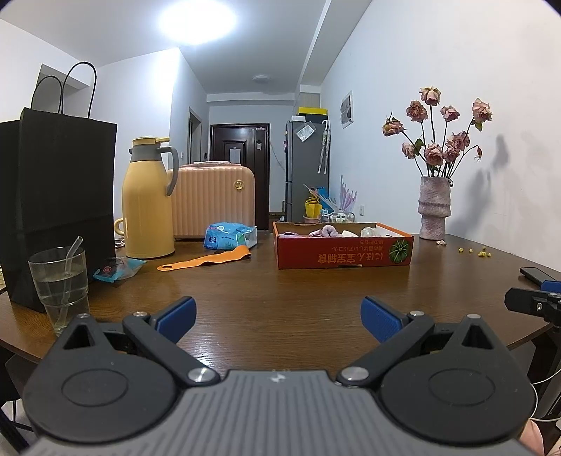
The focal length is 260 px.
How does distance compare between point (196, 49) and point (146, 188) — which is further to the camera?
point (196, 49)

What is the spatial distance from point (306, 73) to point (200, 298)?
377.6 centimetres

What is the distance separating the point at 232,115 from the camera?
187.02 inches

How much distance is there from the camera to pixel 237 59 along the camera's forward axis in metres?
3.05

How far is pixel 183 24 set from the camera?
2.01 meters

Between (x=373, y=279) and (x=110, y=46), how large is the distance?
11.925 feet

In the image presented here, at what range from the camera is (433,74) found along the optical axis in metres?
1.00

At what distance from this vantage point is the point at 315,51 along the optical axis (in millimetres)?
2580

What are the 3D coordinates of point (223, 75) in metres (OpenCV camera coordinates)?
(-0.915, -2.552, 3.605)

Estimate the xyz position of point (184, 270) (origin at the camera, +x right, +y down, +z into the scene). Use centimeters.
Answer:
(-20.5, 7.8, 53.4)

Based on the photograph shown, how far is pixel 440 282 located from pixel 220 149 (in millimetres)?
4977

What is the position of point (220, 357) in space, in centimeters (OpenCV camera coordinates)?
(-6.5, 13.3, 25.6)

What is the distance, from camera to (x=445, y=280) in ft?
1.54

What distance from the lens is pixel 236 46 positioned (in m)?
2.69

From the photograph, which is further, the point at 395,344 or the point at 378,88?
the point at 378,88

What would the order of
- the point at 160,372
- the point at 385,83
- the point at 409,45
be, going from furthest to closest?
the point at 385,83
the point at 409,45
the point at 160,372

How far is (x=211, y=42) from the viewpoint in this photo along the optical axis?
2.52 meters

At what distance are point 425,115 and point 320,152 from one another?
268.1 centimetres

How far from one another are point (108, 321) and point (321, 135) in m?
3.39

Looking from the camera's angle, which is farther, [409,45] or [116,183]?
[116,183]

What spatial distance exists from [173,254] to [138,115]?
2.85 meters

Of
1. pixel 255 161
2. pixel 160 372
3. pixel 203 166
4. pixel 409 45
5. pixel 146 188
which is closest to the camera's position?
pixel 160 372

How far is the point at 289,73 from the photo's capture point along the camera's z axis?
357.8 cm
